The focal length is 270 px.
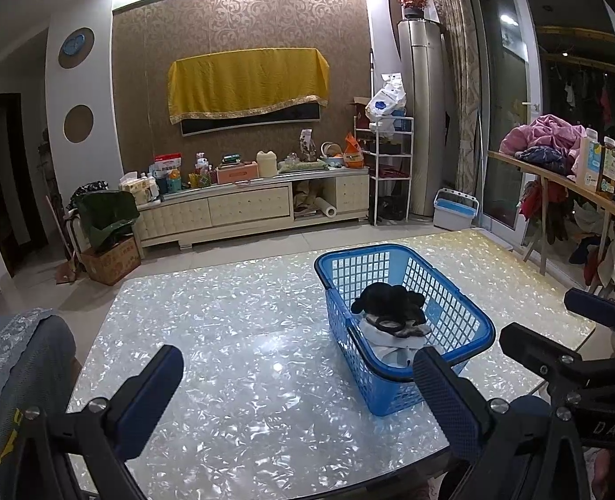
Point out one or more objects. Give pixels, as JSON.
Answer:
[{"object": "grey-blue lace cover", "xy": [4, 369]}]

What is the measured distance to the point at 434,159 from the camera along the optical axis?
1.939m

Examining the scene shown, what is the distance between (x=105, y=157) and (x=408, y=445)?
236.5 cm

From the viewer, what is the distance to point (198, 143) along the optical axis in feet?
5.876

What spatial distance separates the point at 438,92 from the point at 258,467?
7.760ft

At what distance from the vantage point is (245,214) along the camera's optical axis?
1.796 meters

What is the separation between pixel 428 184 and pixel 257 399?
6.861 feet

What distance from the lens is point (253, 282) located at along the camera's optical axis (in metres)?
0.625

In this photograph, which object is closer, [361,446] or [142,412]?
[142,412]

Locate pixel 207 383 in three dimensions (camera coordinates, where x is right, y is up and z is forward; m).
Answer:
(-0.156, -0.208, 0.370)

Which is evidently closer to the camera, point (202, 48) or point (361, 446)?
point (361, 446)

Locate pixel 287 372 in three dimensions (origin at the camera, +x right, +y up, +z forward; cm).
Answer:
(-2.9, -19.1, 39.2)

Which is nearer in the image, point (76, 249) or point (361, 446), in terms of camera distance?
point (361, 446)

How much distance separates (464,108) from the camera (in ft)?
5.533

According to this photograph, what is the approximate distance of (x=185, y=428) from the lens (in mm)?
292

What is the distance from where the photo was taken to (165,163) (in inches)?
61.59

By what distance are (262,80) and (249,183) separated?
79.8 centimetres

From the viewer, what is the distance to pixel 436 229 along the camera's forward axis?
77.35 inches
